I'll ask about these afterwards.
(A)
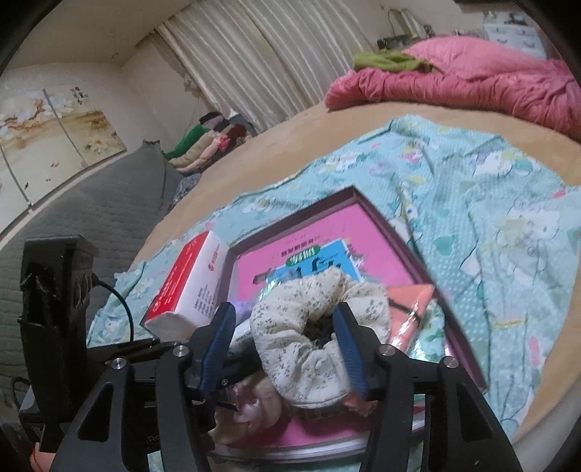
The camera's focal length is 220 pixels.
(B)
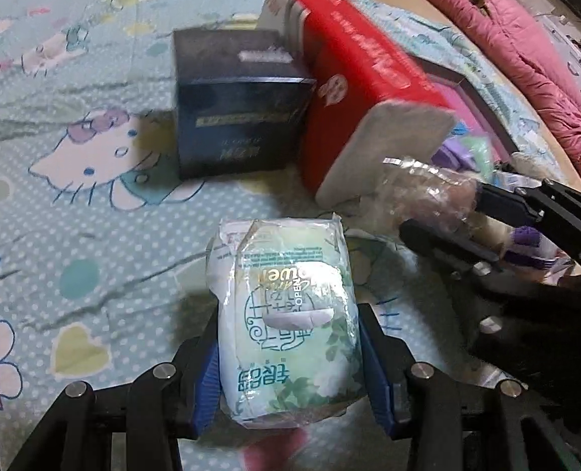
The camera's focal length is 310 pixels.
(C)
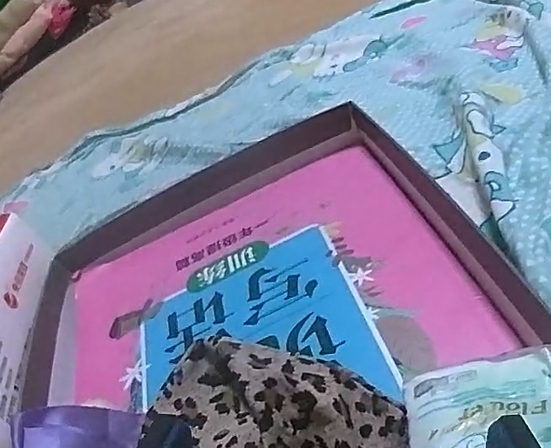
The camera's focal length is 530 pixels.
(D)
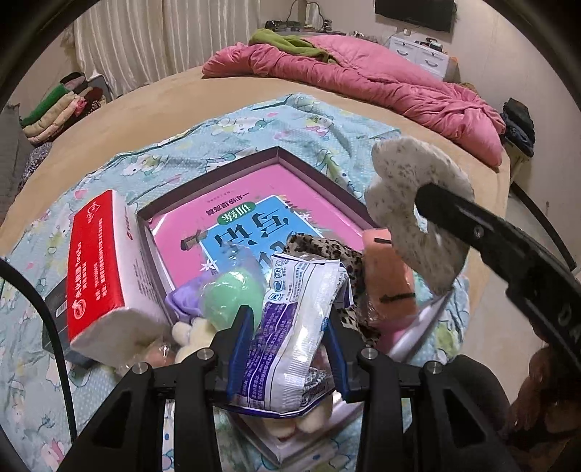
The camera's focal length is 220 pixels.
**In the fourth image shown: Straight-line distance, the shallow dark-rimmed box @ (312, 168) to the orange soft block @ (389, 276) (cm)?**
17.6

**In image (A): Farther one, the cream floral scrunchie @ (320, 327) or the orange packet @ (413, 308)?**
cream floral scrunchie

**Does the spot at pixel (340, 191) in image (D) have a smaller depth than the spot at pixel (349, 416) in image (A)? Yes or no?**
no

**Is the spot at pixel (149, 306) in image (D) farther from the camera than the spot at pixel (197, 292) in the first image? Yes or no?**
no

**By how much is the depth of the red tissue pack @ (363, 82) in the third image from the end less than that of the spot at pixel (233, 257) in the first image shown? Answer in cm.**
22.1

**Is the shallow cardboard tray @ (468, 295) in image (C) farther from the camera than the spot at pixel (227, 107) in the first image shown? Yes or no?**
no

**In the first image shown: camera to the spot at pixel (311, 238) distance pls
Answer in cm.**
31.2

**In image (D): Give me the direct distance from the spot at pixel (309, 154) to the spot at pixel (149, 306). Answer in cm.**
31.6

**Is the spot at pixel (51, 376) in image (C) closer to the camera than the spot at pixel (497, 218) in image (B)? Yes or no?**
no

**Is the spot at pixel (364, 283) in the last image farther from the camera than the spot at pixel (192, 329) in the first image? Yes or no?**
no

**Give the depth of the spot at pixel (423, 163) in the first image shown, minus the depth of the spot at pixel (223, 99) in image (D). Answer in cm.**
-24.1

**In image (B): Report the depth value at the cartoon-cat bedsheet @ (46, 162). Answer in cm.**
14.4

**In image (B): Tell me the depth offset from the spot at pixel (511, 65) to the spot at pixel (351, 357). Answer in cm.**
-47.0

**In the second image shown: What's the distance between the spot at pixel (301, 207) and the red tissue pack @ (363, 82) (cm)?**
8.7

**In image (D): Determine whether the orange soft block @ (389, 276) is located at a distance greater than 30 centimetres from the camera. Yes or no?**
no

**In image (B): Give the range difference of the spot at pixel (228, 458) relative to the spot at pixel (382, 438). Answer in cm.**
-2.6

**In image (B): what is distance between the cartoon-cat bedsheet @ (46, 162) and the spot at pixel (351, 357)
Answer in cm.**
19.8

